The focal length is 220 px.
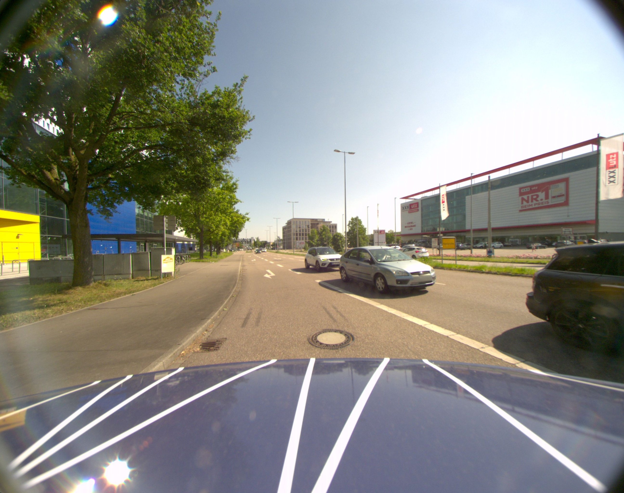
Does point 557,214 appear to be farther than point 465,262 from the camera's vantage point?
Yes

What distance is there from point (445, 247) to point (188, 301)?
12810mm

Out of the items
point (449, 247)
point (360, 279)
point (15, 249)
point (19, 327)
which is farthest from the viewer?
point (15, 249)

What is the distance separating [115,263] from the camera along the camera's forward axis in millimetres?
11221

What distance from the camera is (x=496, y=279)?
9.23 meters

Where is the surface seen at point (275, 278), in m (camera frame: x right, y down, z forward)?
(-2.12, 1.66, 12.24)

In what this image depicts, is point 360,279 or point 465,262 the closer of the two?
point 360,279

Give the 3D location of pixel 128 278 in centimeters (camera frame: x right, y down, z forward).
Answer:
(-965, 152, 1143)

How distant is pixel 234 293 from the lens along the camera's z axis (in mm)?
8242

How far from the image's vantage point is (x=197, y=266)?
21729mm

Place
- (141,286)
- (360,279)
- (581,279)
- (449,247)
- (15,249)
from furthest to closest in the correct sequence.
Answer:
(15,249) → (449,247) → (141,286) → (360,279) → (581,279)

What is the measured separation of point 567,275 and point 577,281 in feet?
0.39

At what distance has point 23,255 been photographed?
22.5 m

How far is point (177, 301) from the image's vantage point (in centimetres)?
669

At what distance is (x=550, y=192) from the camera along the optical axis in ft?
215

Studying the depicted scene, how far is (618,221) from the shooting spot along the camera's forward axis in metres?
59.9

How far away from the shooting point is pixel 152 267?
38.5 ft

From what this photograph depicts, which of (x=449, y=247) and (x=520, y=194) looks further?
(x=520, y=194)

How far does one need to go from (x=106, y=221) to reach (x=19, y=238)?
69.4ft

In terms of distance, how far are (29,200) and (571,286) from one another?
56.0 metres

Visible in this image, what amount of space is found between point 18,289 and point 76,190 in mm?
6207

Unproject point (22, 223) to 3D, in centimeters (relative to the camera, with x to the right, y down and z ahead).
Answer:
(-2987, -261, 2252)

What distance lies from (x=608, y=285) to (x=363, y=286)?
222 inches
